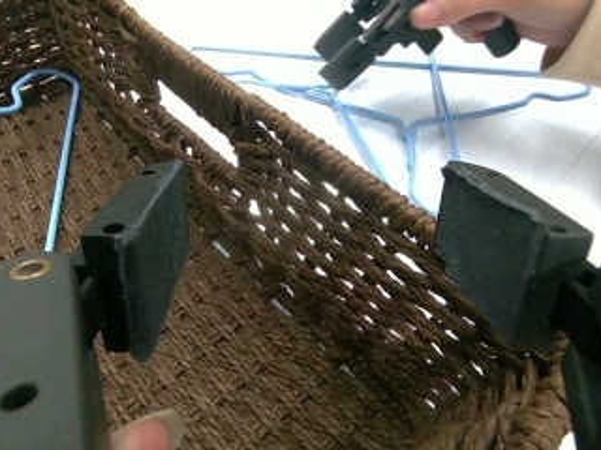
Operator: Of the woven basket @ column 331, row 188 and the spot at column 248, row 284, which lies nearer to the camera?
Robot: woven basket @ column 331, row 188
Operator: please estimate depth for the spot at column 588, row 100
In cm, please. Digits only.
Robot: 39.8
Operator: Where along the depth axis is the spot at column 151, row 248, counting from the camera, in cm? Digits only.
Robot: 8.4
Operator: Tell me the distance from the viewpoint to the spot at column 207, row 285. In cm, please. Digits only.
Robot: 23.5
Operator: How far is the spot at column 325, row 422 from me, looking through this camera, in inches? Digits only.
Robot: 7.7
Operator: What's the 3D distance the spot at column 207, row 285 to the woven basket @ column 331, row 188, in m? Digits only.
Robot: 0.113
